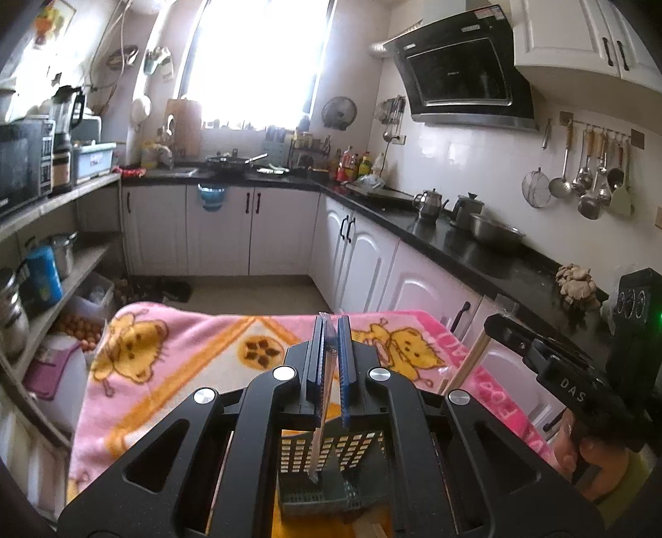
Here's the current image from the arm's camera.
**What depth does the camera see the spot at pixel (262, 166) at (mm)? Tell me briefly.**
The spot at pixel (262, 166) sits 1726 millimetres from the camera.

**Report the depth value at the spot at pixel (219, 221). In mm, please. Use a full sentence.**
In this image, the depth of the spot at pixel (219, 221) is roughly 1398 millimetres.

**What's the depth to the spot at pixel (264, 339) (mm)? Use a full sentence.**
The range from the camera to the spot at pixel (264, 339) is 484 millimetres.

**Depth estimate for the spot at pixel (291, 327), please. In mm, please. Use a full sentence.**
Measured from the camera, the spot at pixel (291, 327) is 539 millimetres away.

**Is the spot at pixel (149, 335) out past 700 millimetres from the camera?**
No.

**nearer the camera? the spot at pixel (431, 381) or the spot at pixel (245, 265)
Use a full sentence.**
Between the spot at pixel (431, 381) and the spot at pixel (245, 265), the lens is nearest to the spot at pixel (431, 381).

